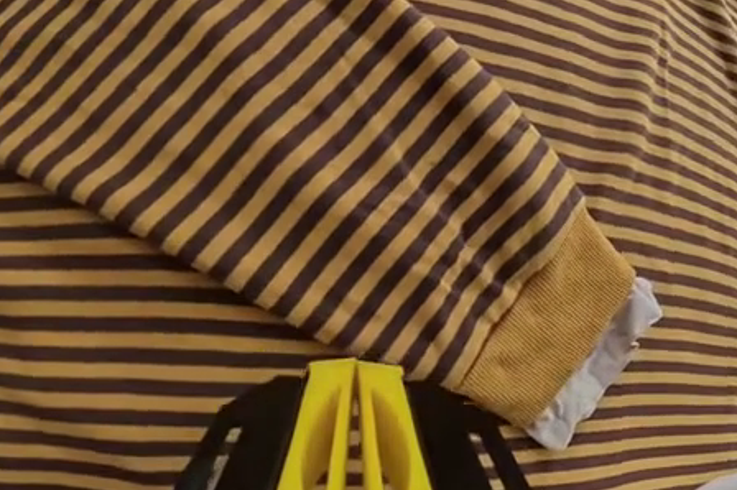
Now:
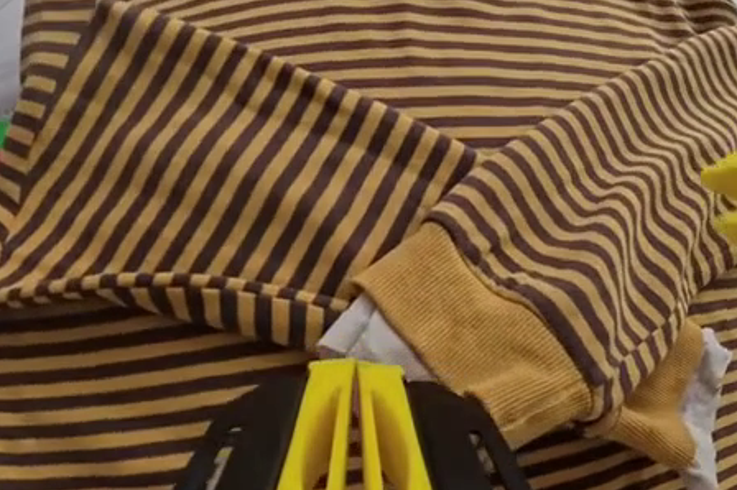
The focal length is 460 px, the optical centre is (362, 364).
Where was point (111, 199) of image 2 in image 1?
[31, 7]
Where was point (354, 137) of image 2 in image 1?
out of view
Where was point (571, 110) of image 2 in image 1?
[546, 4]
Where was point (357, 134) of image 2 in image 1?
out of view
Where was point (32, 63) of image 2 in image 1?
out of view
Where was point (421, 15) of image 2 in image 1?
out of view
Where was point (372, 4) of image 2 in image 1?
out of view
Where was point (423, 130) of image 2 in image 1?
out of view
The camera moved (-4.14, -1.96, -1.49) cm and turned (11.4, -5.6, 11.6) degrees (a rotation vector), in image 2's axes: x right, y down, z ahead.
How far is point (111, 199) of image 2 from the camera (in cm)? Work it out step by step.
In image 1: (31, 7)
Lens distortion: too large to triangulate
Depth ≈ 19.6 cm
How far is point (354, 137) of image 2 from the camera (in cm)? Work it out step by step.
In image 1: out of view, so can't triangulate
Depth ≈ 21.6 cm
